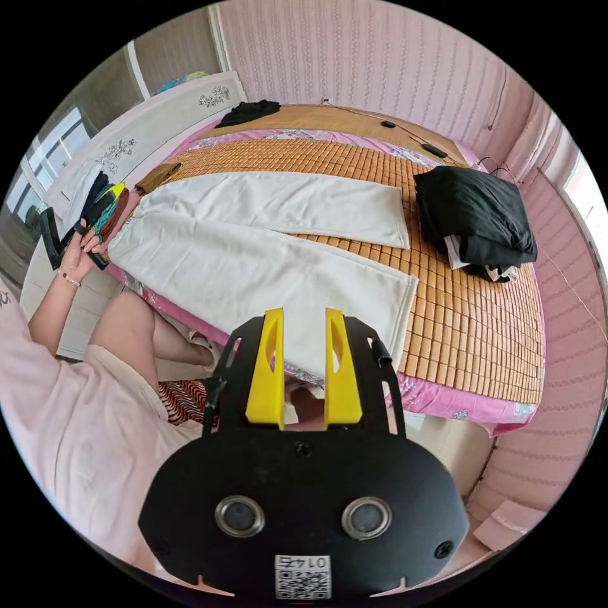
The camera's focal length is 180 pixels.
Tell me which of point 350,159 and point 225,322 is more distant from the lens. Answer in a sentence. Point 350,159 is further away.
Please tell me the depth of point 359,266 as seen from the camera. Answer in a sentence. I'd estimate 0.336 m.
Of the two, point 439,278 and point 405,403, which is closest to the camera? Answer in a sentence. Point 405,403 is the nearer one.
